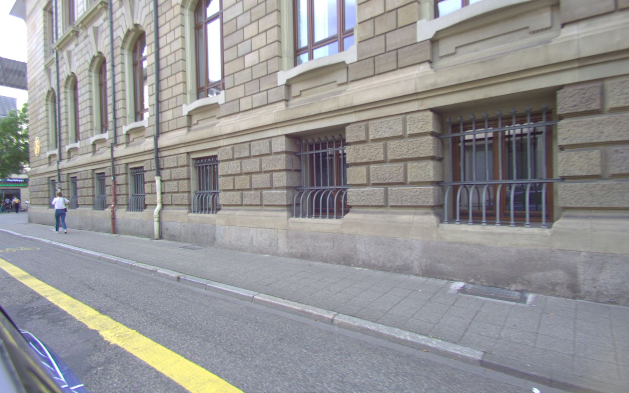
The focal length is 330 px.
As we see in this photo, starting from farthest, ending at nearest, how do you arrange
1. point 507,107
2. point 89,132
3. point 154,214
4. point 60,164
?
point 60,164 > point 89,132 > point 154,214 > point 507,107

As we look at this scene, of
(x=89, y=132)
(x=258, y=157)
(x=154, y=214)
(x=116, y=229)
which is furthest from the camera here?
(x=89, y=132)

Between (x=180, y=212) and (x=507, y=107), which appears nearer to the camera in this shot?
(x=507, y=107)

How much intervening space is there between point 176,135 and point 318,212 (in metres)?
5.43

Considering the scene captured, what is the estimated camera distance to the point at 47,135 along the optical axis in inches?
760

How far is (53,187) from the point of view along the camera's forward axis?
1924cm

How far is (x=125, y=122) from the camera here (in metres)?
12.8

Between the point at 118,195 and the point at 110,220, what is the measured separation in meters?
1.13

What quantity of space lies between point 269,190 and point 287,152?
994mm

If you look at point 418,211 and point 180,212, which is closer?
point 418,211

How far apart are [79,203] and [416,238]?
16530mm

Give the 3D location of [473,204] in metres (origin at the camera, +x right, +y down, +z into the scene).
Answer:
(2.79, 0.15, 5.55)

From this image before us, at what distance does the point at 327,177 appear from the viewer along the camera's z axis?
8362mm

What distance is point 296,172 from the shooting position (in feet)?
24.8

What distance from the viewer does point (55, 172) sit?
18.0 meters

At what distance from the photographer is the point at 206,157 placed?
31.8ft

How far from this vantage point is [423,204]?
534 centimetres

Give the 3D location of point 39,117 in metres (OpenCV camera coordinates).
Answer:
(-16.82, -4.75, 20.35)

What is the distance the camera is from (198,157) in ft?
31.7

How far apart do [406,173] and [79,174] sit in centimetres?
1650

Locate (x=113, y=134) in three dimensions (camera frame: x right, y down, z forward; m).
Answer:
(-8.05, -2.43, 13.39)

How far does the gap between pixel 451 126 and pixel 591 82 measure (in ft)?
6.26

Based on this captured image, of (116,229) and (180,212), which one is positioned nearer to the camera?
(180,212)
